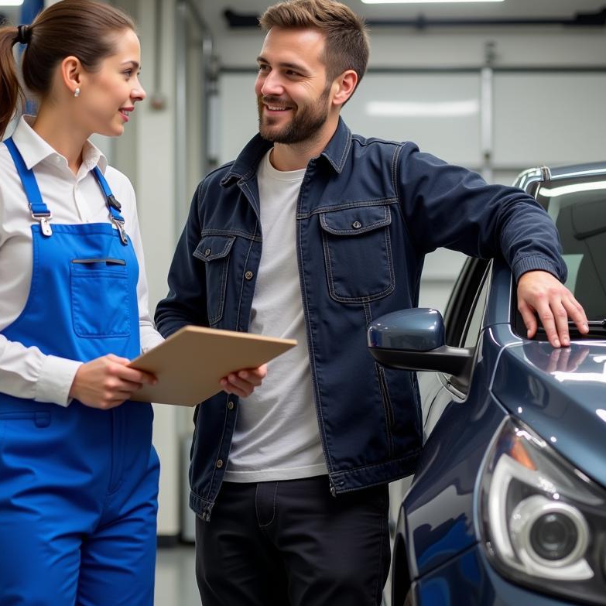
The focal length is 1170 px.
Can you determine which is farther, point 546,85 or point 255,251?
point 546,85

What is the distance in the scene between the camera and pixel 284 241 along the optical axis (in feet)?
7.56

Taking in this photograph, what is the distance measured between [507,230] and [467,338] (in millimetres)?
513

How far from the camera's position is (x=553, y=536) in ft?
5.06

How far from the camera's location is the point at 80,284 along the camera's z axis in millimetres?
2001

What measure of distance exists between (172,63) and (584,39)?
424 cm

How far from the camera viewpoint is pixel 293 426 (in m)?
2.23

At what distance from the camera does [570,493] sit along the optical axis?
61.6 inches

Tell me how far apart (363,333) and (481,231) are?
0.30 metres

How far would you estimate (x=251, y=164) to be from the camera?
7.89 feet

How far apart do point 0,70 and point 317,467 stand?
3.07ft

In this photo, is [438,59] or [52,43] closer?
[52,43]

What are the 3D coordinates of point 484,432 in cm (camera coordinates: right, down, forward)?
(27, 20, 177)

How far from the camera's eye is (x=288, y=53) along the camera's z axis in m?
2.29

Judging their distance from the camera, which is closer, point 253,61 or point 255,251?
point 255,251

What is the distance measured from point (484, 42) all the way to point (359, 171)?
890 centimetres

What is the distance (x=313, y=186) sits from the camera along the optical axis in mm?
2312

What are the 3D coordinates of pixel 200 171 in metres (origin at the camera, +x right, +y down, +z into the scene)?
(-0.91, -1.18, 10.40)

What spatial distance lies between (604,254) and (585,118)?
8.67 meters

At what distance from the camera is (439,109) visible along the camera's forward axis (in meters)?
10.7

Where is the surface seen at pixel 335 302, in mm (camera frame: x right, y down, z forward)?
(62, -1, 2220)
